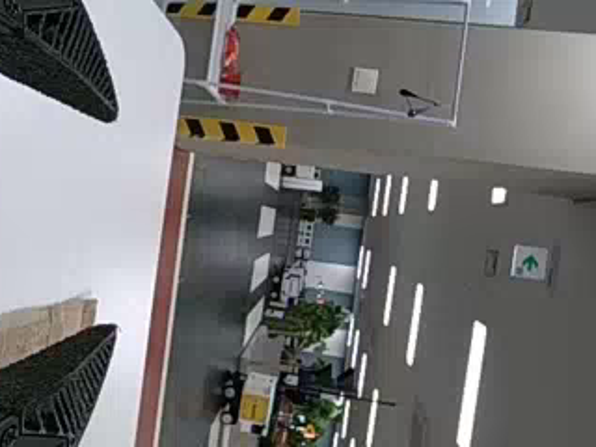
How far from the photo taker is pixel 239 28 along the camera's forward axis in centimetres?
211.8

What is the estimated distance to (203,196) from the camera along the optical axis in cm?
360.1

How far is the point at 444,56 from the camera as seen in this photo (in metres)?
2.043

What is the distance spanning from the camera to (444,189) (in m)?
5.948

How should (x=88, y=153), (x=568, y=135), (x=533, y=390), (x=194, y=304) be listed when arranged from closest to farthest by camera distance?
(x=88, y=153), (x=568, y=135), (x=533, y=390), (x=194, y=304)

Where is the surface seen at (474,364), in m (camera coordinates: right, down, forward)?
(1.701, 1.366, 3.988)

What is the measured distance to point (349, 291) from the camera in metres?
14.543

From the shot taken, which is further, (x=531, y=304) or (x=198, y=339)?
(x=198, y=339)

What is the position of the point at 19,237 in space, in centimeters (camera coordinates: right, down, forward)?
(-23.4, 1.2, 32.5)

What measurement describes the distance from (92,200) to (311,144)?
1744 millimetres

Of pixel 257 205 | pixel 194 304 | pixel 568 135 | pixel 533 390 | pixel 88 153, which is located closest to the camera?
pixel 88 153

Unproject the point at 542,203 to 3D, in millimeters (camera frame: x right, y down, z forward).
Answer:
(1885, -151, 3190)

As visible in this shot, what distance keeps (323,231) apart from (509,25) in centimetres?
1267.9

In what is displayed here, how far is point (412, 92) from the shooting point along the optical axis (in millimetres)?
2042

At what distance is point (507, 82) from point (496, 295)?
93.81 inches

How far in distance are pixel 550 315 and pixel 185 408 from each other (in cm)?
319.8

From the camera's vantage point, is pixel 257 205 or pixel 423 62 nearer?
pixel 423 62

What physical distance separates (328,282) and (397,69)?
42.317 feet

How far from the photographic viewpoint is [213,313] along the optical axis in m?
4.432

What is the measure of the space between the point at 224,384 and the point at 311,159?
4163mm

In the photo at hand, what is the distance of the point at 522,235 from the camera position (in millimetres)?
3457

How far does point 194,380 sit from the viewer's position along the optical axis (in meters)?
4.030

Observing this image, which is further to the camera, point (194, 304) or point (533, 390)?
point (194, 304)
